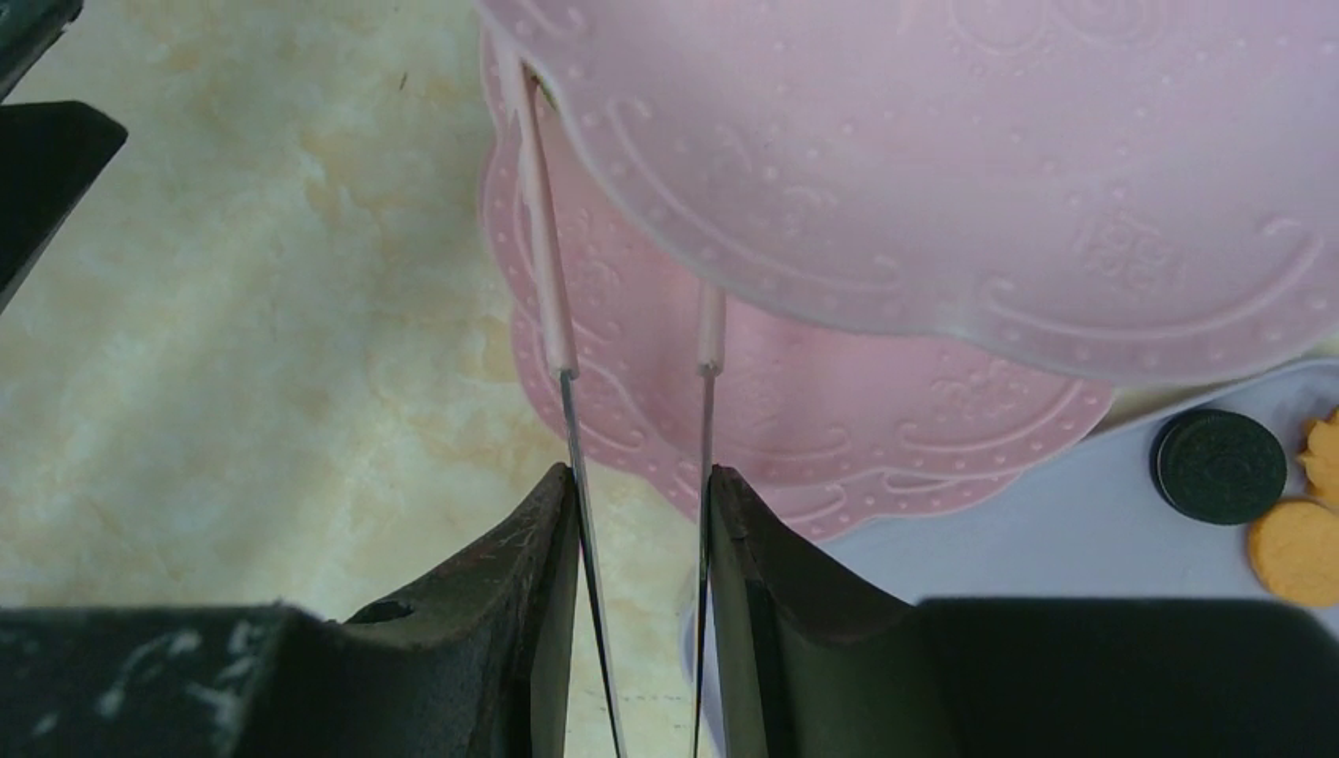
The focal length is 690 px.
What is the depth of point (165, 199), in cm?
31.5
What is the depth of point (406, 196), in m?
0.308
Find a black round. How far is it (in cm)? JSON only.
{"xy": [1219, 466], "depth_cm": 27.0}
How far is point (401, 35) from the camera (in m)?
0.309
